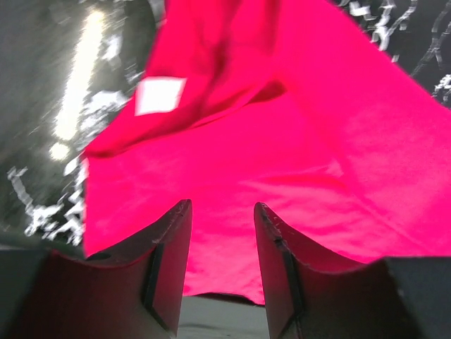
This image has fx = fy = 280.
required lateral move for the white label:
Left.
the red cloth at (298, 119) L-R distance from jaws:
Right 0.066 meters.
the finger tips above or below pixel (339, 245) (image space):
Above.
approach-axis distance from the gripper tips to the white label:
0.099 meters.
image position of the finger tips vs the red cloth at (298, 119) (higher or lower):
Lower.
